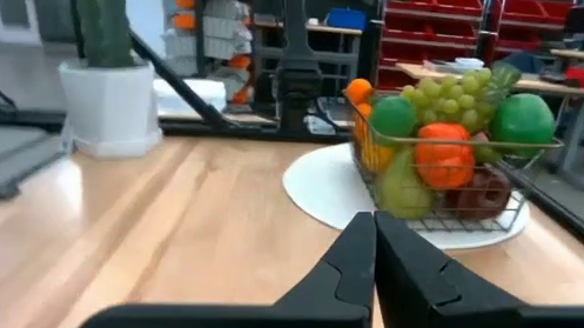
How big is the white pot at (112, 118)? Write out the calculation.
True size ≈ 13.9 cm
Edges: (106, 68), (117, 157)
Size in pixels = √((117 − 106)² + (157 − 68)²) = 90 px
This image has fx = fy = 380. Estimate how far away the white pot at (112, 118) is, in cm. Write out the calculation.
Distance from the camera = focal length × true size ÷ size in pixels = 380 × 13.9 ÷ 90 = 58.7 cm
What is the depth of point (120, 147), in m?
0.598
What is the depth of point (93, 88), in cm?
55.2
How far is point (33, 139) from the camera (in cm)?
64.0
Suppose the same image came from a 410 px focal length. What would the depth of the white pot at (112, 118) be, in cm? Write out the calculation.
Distance from the camera = focal length × true size ÷ size in pixels = 410 × 13.9 ÷ 90 = 63.3 cm
